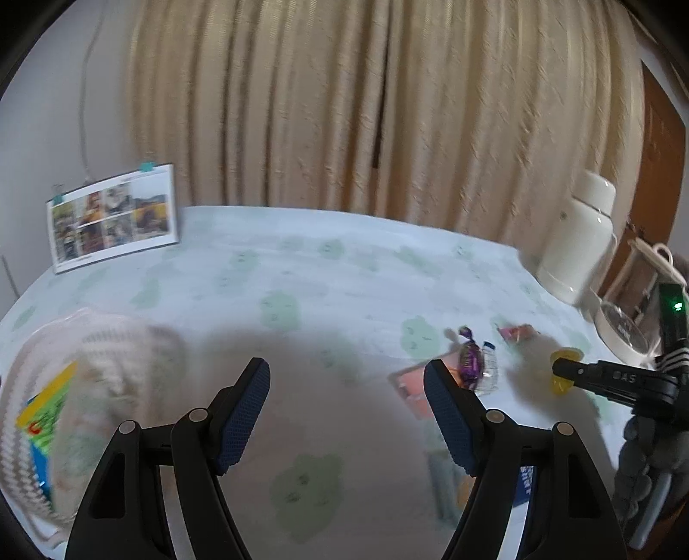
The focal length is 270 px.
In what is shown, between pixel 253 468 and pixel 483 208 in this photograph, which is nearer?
pixel 253 468

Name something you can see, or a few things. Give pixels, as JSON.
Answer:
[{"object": "basket", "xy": [86, 387]}]

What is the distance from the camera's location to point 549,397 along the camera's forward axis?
0.670 feet

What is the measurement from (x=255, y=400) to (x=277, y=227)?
395 mm

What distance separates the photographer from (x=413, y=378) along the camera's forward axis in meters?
0.207

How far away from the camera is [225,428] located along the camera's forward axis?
66 millimetres

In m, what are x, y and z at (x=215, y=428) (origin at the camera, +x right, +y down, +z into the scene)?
(-0.039, 0.041, 0.065)

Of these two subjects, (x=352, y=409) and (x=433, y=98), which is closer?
(x=352, y=409)

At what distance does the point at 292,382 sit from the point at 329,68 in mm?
914

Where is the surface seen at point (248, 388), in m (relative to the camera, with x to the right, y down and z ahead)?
(-0.035, 0.035, 0.088)

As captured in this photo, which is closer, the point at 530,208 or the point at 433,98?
the point at 433,98

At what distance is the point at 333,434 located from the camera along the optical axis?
17.5cm

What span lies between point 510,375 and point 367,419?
16.4 cm

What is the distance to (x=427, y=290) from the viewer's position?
345mm

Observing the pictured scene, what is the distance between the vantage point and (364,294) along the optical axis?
0.326 m

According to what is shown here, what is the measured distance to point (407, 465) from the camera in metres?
0.157

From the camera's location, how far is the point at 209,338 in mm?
234
